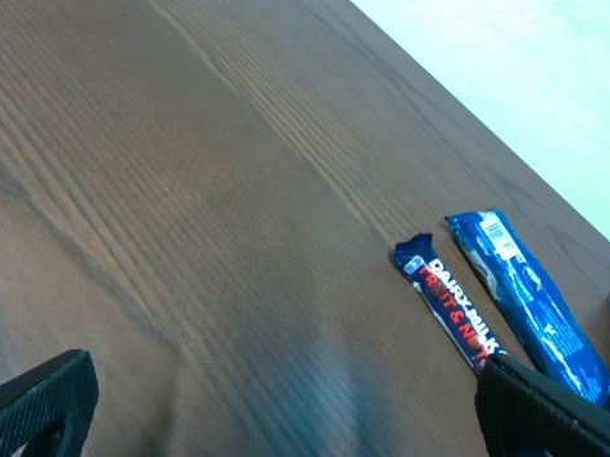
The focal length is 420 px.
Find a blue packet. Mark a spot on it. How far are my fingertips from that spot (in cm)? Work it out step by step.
Where the fingertips would meet: at (279, 374), depth ~ 9.5 cm
Blue packet: at (513, 275), depth ~ 33.2 cm
Ahead = object depth - fingertip depth = 33.2 - 9.5 = 23.7 cm
Right of the fingertips ~ 18.5 cm
Down from the fingertips ~ 0.5 cm
Straight-line distance = sqrt(ahead**2 + right**2 + down**2) = sqrt(23.7**2 + 18.5**2 + 0.5**2) = 30.1 cm
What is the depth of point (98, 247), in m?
0.227
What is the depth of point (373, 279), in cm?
30.6
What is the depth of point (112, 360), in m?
0.199
